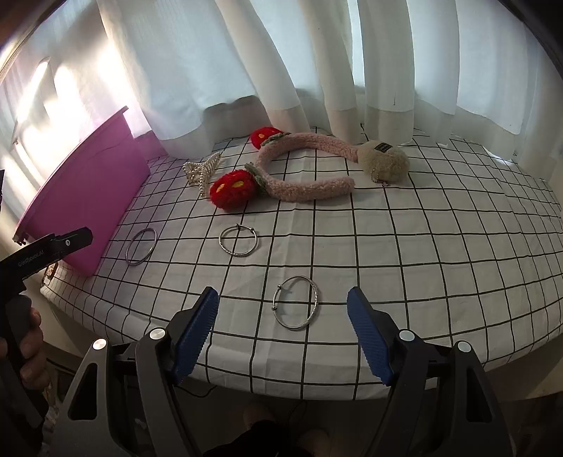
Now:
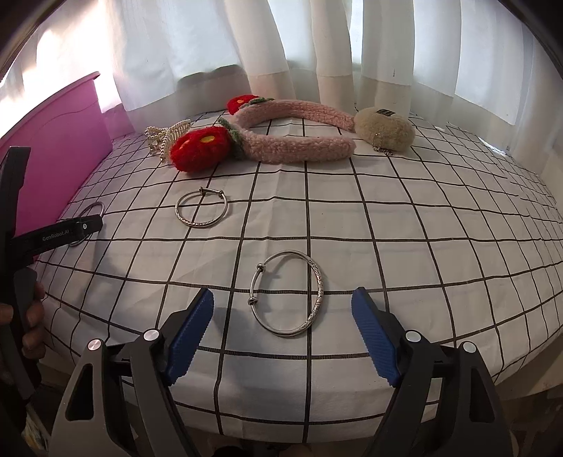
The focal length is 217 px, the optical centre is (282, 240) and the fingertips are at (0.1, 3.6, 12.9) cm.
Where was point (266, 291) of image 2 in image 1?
[283, 301]
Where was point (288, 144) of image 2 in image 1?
[300, 189]
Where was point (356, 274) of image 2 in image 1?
[342, 292]
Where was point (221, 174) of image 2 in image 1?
[251, 210]
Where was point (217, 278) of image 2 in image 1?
[252, 293]
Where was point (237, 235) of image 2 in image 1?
[265, 263]
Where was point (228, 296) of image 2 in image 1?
[259, 304]
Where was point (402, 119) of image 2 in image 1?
[396, 153]
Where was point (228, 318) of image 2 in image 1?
[259, 318]
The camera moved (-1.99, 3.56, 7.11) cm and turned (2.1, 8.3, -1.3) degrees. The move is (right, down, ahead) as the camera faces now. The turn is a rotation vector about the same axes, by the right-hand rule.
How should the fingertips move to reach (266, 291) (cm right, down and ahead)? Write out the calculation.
In image 1: (283, 301)
Lens distortion: too large to triangulate
Estimated depth ≈ 12.5 cm
Right of the camera = (x - centre x) · depth / focal length = (266 - 282) · 12.5 / 217 = -0.9 cm
Down from the camera = (y - centre y) · depth / focal length = (291 - 240) · 12.5 / 217 = 2.9 cm
Offset = (right, down, depth) - fingertips = (-0.9, 2.9, 12.5) - (0.1, 3.6, 12.9) = (-1.0, -0.7, -0.4) cm
If I closed now, would that point be between the fingertips? yes
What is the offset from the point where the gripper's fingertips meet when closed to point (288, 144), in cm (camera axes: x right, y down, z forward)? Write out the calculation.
In image 1: (300, 189)
Lens distortion: too large to triangulate
Estimated depth ≈ 18.3 cm
Right of the camera ≈ 0.6 cm
Down from the camera ≈ -8.7 cm
Offset = (right, down, depth) - fingertips = (0.6, -8.7, 18.3) - (0.1, 3.6, 12.9) = (0.5, -12.3, 5.4) cm
If I closed now, would that point be between the fingertips? no
